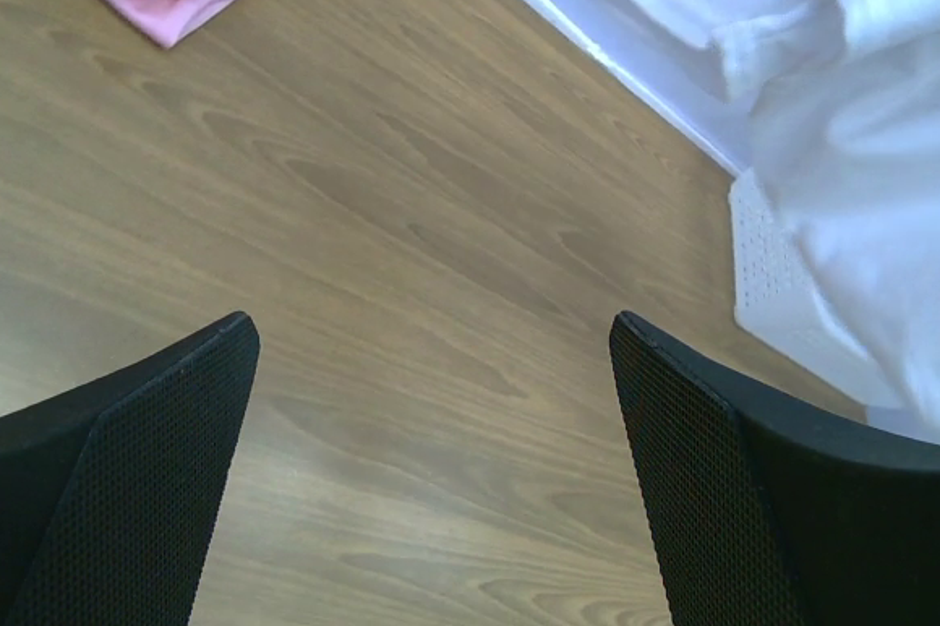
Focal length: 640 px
[request] How much more forward travel do the fingers need to be level with the cloth @ (169, 13)? (Unit: inches) Format: JSON
[reply] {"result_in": 10.4}
[request] To grab the cloth @ (169, 13), do I steer left or right? Format: JSON
[reply] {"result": "left"}
